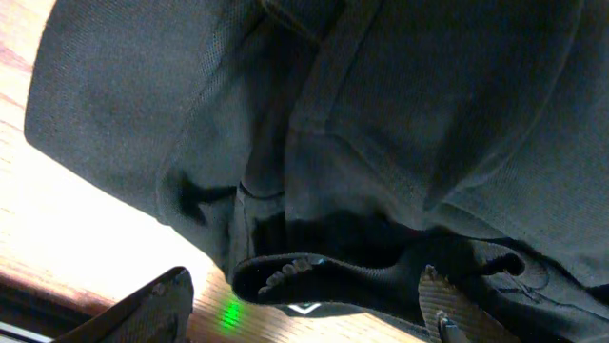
Gripper needs to face the garment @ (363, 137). What's the shift across and up/down in millimeters?
=> 21 mm right and 36 mm up.
Ignoring left-right and up-down, how far ahead of the fingers along the gripper's pointing direction is the garment in millimeters?
=> 31 mm.
